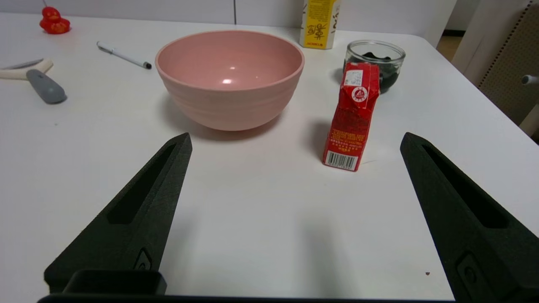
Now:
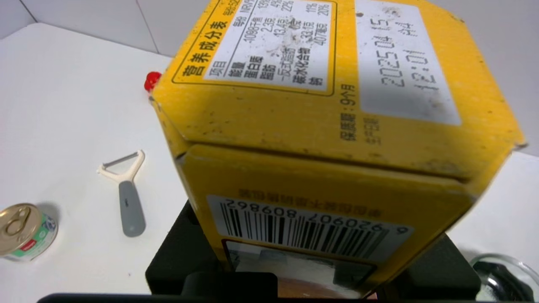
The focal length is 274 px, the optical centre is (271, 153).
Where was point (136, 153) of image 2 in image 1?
[42, 59]
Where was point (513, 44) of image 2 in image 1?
out of view
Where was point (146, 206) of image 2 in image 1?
[65, 88]
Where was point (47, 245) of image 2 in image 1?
out of view
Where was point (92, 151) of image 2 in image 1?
out of view
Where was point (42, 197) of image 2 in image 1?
out of view
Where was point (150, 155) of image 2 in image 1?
[60, 62]
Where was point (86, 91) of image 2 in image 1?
out of view
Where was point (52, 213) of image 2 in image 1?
out of view
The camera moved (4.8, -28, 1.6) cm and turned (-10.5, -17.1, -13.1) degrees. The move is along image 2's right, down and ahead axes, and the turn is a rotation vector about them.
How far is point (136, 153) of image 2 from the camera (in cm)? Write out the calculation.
In image 1: (42, 59)
Lens distortion: small
Without the rotation = (42, 59) rotated by (10.5, 17.1, 13.1) degrees = (171, -18)
Shift in y = -18 − 153 = -171 px
Pixels from centre = -18 − 153 = -171 px
Depth = (focal length × move down − pixels from centre × move ahead) ÷ shift = (274 × (-28) − (-171) × 1.6) ÷ (-171) = (-7672 − (-273.6)) ÷ (-171) = -7398.4 ÷ (-171) = 43.3 cm
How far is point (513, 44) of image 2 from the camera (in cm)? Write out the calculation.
In image 1: out of view, so can't triangulate
Depth by eye ≈ 30.9 cm
